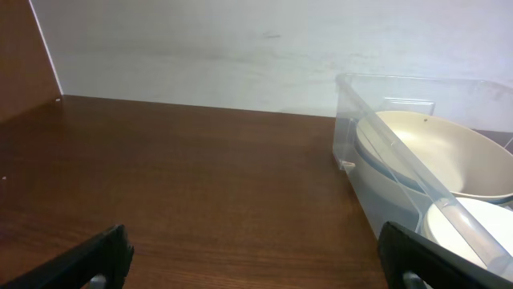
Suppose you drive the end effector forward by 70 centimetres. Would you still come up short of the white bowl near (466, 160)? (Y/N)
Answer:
N
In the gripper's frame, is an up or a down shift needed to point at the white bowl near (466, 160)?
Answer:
down
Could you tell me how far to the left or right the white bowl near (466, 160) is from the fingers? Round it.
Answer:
32 centimetres right
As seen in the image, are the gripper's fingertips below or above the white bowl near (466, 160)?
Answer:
below
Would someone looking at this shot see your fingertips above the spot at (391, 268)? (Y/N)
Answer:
Y
